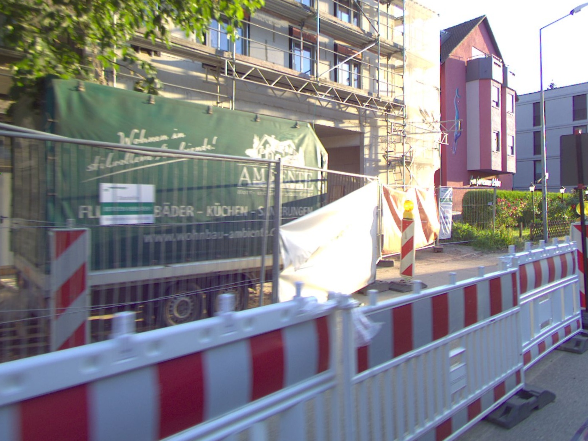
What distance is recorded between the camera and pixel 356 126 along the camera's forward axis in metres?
15.7

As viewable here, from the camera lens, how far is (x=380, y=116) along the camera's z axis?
54.9 feet

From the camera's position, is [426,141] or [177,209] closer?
[177,209]

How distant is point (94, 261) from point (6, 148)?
158cm

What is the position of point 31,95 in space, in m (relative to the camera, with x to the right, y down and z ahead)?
(-2.51, -1.15, 3.83)

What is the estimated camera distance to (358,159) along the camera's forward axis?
1797 cm

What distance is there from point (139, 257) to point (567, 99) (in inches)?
1921

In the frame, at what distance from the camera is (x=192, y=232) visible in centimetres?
464

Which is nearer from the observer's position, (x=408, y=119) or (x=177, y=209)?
(x=177, y=209)

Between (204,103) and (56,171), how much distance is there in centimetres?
181

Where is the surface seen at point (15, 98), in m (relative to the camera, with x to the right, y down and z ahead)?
(-2.63, -1.11, 3.78)

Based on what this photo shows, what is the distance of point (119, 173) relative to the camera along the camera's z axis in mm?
4115

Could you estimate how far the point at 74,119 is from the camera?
12.6 feet

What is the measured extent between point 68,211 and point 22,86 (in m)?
1.21

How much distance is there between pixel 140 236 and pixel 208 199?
84 cm

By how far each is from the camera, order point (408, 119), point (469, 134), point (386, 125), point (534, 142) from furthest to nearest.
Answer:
point (534, 142) → point (469, 134) → point (386, 125) → point (408, 119)

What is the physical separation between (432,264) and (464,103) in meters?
19.7

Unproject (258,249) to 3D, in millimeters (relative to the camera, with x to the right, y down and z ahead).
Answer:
(-390, 303, 4510)

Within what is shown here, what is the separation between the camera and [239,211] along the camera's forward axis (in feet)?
17.0

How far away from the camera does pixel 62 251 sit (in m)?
2.95

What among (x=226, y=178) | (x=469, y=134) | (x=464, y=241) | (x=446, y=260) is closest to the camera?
(x=226, y=178)

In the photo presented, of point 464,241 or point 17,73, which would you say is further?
point 464,241

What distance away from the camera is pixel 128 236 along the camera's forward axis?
13.8 feet
